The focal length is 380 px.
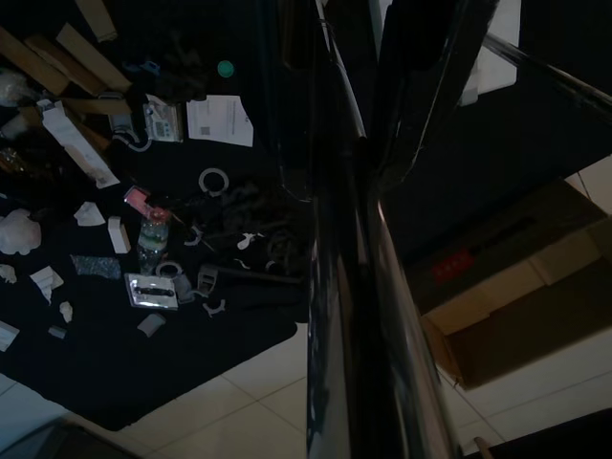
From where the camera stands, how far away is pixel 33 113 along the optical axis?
738 mm

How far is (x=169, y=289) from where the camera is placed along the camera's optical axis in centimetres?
95.4

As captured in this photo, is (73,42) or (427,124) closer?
(427,124)

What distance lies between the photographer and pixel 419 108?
2.81 inches

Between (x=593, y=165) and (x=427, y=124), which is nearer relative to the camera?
(x=427, y=124)

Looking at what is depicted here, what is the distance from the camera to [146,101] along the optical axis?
0.745 meters

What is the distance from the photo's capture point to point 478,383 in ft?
2.997

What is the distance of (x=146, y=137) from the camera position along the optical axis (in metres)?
0.781

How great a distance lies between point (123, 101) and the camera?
28.62 inches

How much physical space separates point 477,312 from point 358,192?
1048 mm

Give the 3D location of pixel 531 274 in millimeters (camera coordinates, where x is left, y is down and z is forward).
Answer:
(-548, 112, 944)

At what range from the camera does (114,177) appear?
31.38 inches

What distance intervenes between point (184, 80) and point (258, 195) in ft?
0.833

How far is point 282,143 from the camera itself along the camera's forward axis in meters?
0.084

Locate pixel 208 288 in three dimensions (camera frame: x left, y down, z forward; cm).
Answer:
(23.6, 14.3, 95.3)

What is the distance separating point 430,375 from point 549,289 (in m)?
1.061

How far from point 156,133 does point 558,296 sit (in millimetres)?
972

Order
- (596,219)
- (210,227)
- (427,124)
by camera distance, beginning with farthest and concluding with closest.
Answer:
(210,227), (596,219), (427,124)

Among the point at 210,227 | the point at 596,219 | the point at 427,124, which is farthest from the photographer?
the point at 210,227

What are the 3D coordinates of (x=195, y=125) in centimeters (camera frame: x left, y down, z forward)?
(21.5, -20.2, 76.4)

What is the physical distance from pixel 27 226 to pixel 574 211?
3.675 ft

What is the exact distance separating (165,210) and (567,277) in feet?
3.135
